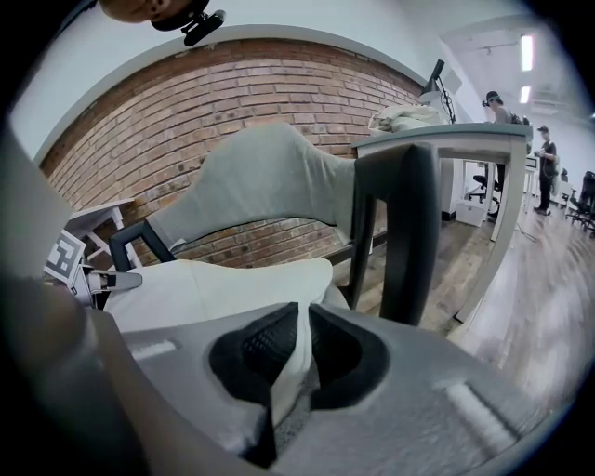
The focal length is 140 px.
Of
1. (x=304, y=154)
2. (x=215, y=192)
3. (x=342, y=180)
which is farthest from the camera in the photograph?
(x=215, y=192)

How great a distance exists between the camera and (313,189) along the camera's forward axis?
268 mm

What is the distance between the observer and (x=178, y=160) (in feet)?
1.538

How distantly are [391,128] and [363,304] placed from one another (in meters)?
0.861

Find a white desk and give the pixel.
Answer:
(455, 150)

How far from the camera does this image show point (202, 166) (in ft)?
1.107

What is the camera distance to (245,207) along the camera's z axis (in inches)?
14.72

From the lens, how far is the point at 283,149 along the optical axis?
11.78 inches

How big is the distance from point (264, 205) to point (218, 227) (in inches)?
6.04

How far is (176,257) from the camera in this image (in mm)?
599

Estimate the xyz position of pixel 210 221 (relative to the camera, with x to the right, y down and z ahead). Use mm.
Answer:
(-259, -38, 363)

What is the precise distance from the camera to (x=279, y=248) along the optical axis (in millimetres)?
791

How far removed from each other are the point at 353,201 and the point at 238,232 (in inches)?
25.48

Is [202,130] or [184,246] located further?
[184,246]

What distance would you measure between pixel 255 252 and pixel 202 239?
0.286m

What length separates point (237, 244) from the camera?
700 millimetres

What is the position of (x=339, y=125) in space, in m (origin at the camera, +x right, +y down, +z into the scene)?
(0.221, -0.621, 0.660)

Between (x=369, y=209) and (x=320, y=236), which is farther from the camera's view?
(x=320, y=236)
